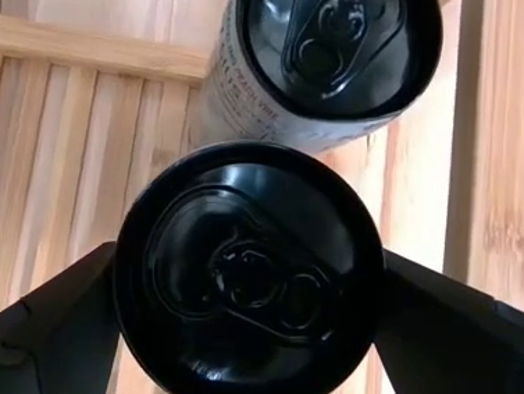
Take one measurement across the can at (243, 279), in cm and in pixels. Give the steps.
True span ≈ 5.6 cm
Endpoints: (113, 279), (381, 279)
Span in the image = 381 − 113 = 268 px
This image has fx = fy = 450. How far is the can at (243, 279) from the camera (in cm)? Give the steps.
Depth = focal length × true span / span in the image = 450 × 5.6 / 268 = 9.4 cm
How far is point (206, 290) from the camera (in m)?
0.091
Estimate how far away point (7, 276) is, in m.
0.243
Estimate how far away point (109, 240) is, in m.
0.252
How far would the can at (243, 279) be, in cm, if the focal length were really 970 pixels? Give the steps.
Depth = focal length × true span / span in the image = 970 × 5.6 / 268 = 20.3 cm
